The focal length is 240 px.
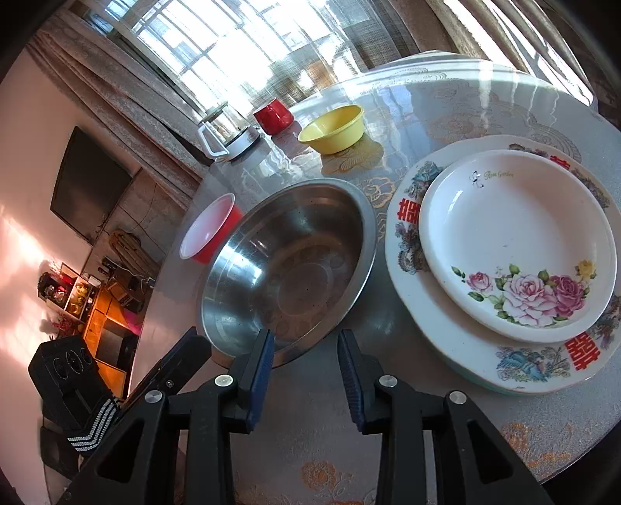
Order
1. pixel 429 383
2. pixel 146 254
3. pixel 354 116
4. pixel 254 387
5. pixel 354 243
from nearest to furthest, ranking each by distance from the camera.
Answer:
pixel 254 387
pixel 429 383
pixel 354 243
pixel 354 116
pixel 146 254

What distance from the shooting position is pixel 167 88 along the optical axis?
71.1 cm

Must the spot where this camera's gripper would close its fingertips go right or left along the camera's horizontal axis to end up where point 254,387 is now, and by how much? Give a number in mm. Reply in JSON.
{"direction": "left", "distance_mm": 19}

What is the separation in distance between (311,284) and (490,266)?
0.490ft

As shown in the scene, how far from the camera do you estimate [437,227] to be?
0.14 m

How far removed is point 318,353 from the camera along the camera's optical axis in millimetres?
176

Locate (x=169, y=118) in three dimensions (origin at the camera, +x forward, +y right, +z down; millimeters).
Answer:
(786, -617, -689)

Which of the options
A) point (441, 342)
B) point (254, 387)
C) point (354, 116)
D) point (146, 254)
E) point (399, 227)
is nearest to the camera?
point (254, 387)

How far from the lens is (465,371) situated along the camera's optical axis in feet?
0.29

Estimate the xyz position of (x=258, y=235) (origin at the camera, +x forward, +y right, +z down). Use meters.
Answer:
(0.244, -0.049, -0.036)

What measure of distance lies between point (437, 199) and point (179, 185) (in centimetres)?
133.6

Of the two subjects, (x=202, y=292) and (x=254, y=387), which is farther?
(x=202, y=292)

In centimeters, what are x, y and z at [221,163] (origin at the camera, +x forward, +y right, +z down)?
(73.5, -29.4, -37.3)

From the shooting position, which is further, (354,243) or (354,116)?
(354,116)

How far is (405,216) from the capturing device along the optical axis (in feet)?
0.49

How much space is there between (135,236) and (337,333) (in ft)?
6.22

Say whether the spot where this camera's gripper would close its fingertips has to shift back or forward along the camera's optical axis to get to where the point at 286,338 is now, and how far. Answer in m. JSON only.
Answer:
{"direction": "forward", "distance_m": 0.068}

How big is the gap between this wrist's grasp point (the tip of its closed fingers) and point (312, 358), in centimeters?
5.7

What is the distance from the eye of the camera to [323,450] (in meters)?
0.13

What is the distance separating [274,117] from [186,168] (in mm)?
697

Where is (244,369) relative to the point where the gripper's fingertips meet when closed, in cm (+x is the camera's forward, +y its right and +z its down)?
(-4.2, -2.5, 0.3)

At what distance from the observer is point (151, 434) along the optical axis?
4.7 cm

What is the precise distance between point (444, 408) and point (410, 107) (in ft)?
1.37

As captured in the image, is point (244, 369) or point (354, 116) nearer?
point (244, 369)

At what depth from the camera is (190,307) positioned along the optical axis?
321 millimetres

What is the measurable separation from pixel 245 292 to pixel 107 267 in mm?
2319

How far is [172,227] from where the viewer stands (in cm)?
148.2
